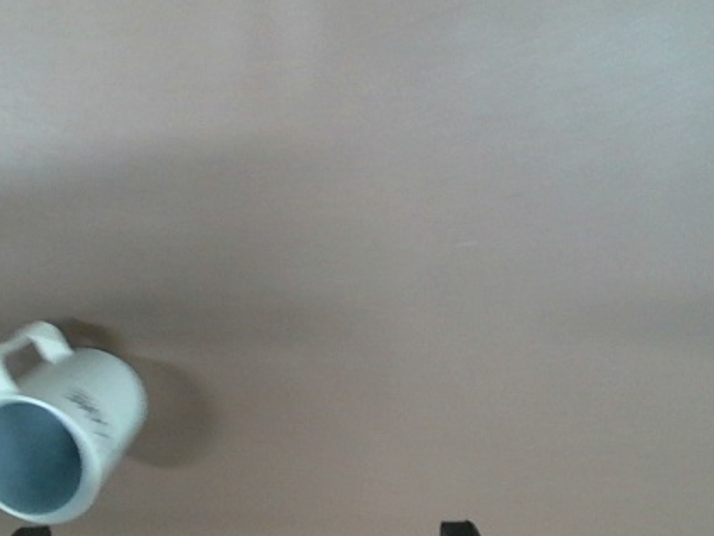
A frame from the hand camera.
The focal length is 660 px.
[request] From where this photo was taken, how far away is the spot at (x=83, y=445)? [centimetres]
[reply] The spot at (x=83, y=445) sits about 36.2 cm away.
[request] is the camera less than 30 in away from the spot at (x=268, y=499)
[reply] Yes.
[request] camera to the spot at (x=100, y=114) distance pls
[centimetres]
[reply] Estimated at 41.3 cm.
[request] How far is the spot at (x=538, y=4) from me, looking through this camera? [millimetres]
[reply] I'd say 392 mm.
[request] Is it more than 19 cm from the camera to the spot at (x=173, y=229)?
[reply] Yes.
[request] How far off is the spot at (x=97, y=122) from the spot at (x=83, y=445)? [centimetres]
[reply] The distance is about 20.4 cm.
